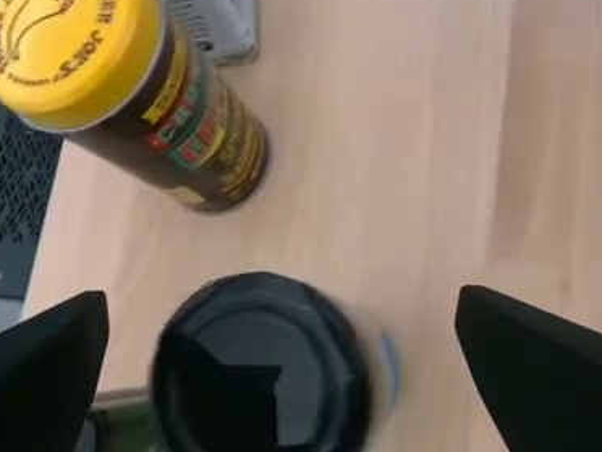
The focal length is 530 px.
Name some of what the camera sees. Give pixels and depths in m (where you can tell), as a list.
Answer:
- black-lidded jar (264, 388)
- yellow-lidded jar (127, 78): 0.123 m

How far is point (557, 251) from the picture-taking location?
1.067 feet

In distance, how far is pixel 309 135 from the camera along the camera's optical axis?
0.217 metres

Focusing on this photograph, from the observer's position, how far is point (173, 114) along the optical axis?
14.6 cm

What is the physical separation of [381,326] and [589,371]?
11.8 centimetres

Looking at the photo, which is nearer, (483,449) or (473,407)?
(473,407)

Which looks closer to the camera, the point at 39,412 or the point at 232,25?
the point at 39,412

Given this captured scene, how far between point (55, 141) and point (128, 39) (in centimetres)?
55.2

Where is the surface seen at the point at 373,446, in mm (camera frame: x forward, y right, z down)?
(187, 25, 77)

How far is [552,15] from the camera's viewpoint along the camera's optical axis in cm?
35.5

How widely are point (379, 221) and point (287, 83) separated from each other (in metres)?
0.072

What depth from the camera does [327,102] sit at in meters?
0.218

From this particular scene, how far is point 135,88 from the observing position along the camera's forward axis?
12.6 cm

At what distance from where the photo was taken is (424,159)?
20.4 centimetres

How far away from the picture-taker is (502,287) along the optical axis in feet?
1.074

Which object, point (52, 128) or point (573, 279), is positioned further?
point (573, 279)

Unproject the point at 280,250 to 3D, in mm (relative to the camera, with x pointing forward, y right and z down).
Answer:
(210, -9, 10)

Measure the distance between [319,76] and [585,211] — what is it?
7.78 inches
